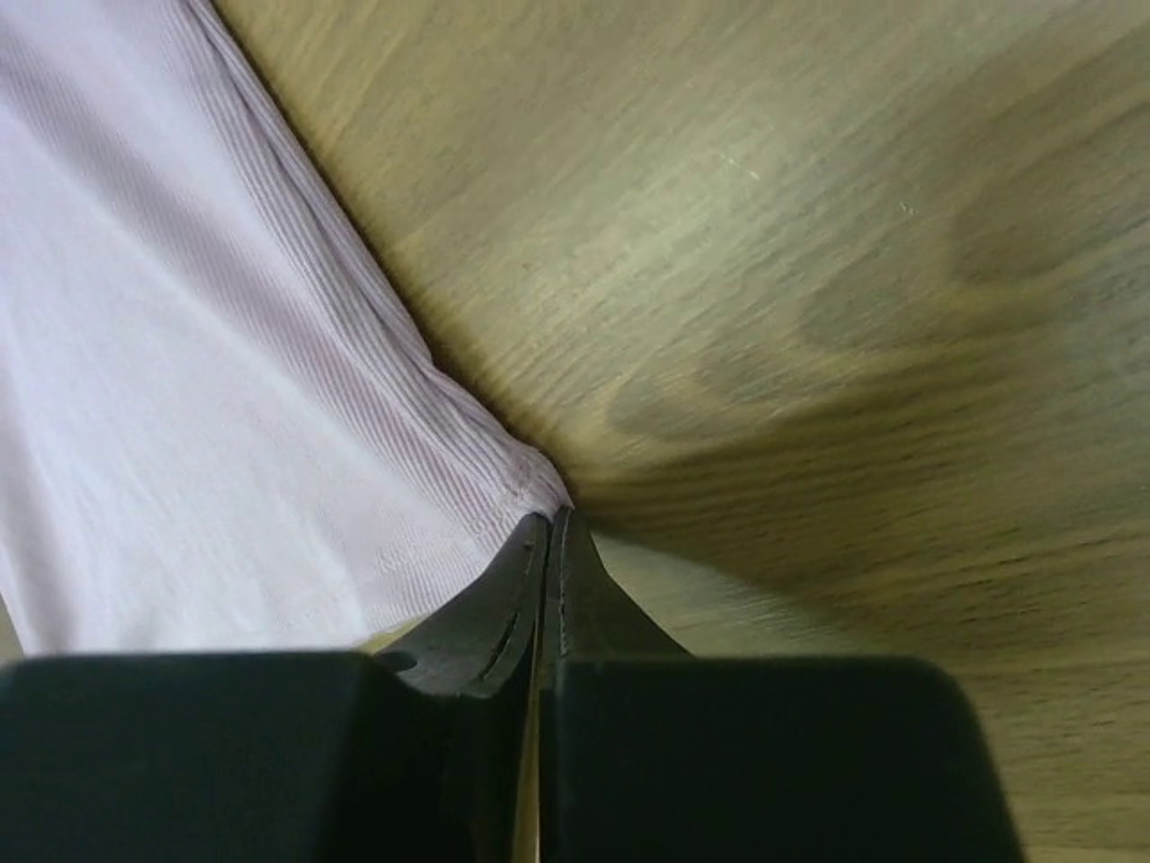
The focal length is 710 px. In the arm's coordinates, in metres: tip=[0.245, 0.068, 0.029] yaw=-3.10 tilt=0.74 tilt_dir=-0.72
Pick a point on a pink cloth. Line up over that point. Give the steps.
Pink cloth: at (245, 462)
Spot straight below the gripper: (565, 519)
Error right in the picture: about -0.112 m
Error up in the picture: about -0.010 m (measured parallel to the ground, though from here the point appears above the landing spot)
Picture right, in the arm's axes = (cos(yaw), sin(yaw)) = (cos(-3.10), sin(-3.10)) = (-0.999, -0.042)
Picture up, in the arm's axes = (-sin(yaw), cos(yaw)) = (0.042, -0.999)
Move = error right * picture right + error up * picture up = -0.112 * (-0.999, -0.042) + (-0.010) * (0.042, -0.999) = (0.111, 0.015) m
New position = tip + move = (0.245, 0.068) + (0.111, 0.015) = (0.356, 0.083) m
Distance to move = sqrt(0.111^2 + 0.015^2) = 0.112 m
Lined up already (within 0.02 m)? 0.112 >= 0.02, so no
